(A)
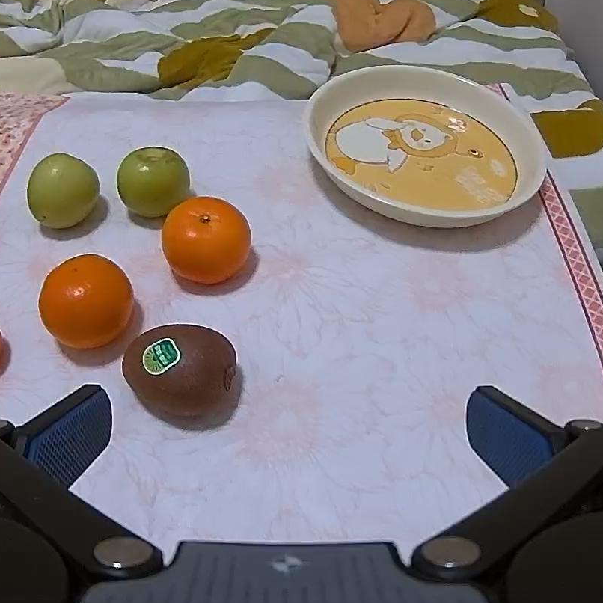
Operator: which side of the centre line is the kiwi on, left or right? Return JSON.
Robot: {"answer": "left"}
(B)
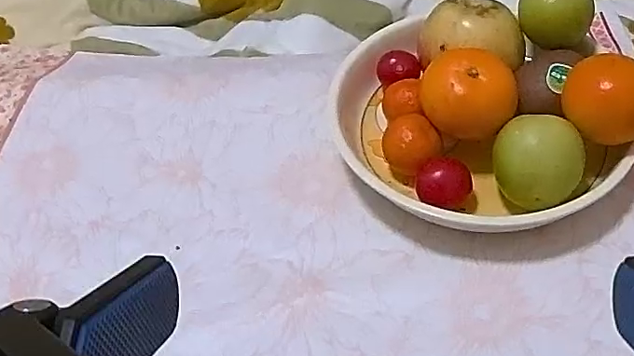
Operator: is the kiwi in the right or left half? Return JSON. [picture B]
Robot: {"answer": "right"}
